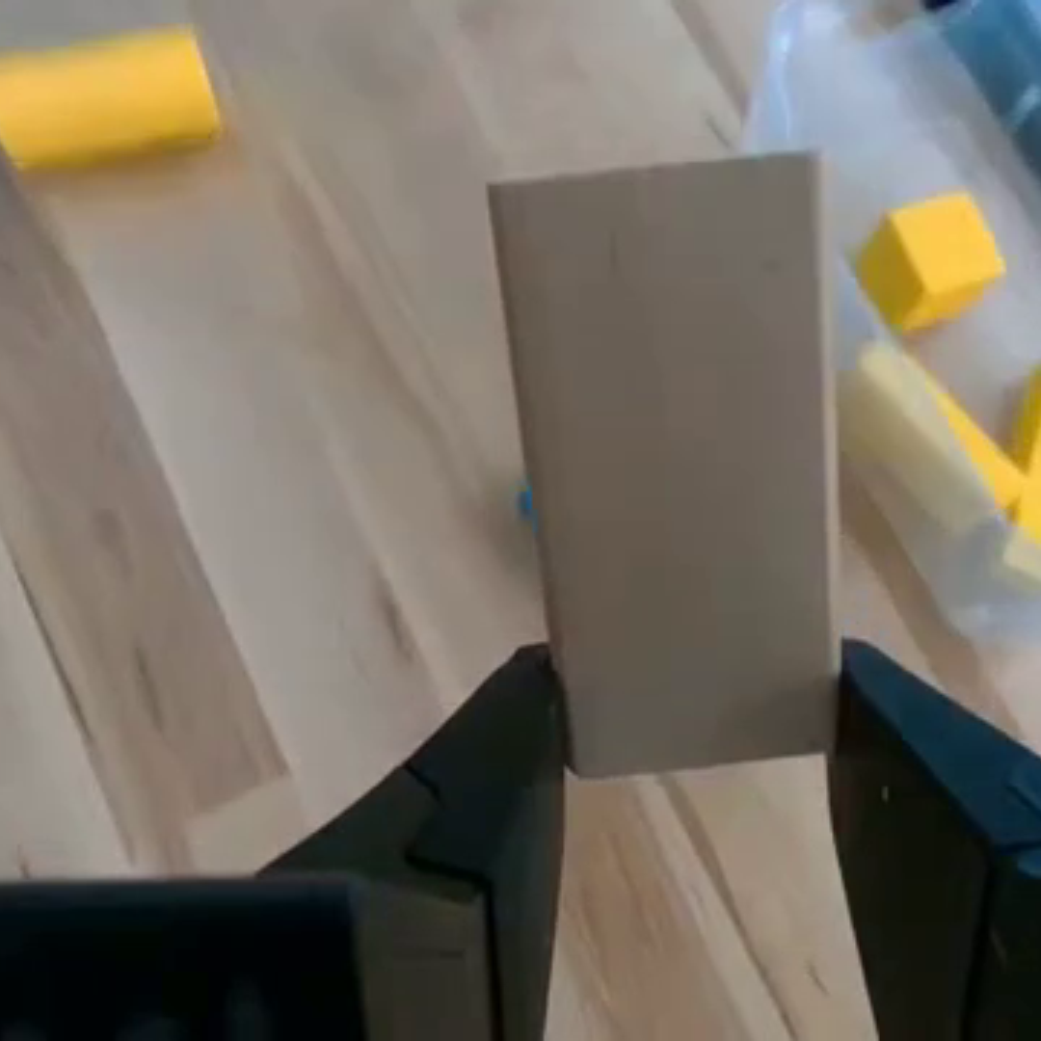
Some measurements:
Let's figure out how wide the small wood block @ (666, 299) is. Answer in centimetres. 3
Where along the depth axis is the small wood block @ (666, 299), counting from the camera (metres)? 0.08
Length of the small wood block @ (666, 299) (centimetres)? 6
